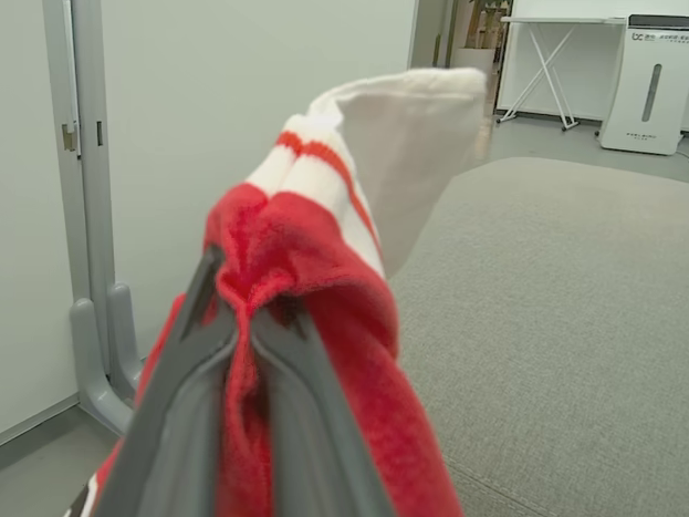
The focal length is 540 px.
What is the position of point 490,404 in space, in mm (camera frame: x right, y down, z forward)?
(111, 114, 464)

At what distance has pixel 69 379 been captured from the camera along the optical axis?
0.773 metres

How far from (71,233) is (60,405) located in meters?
0.274

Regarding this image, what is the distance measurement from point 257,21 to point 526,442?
0.774 metres

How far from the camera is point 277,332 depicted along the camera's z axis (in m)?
0.078

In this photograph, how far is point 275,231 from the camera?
0.269 feet

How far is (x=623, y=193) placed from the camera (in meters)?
1.047

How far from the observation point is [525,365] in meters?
0.505

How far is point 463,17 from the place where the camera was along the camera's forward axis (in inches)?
198.04

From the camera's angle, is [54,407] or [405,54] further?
[405,54]

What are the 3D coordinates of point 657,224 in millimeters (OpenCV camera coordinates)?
(454, -52, 902)

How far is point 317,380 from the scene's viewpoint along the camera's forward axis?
0.072m

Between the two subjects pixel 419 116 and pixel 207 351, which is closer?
pixel 207 351

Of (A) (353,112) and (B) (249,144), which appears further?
(B) (249,144)

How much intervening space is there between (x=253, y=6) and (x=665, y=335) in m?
0.744

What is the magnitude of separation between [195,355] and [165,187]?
81.5 cm

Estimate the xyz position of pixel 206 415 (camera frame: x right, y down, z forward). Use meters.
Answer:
(-0.017, 0.020, 0.068)

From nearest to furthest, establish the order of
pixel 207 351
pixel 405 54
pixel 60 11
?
1. pixel 207 351
2. pixel 60 11
3. pixel 405 54

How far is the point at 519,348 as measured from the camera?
528 mm

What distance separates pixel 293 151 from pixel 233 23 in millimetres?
872

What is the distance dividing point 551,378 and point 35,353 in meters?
0.636

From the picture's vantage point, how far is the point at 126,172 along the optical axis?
0.763 metres

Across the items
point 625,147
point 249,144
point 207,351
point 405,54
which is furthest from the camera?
point 625,147
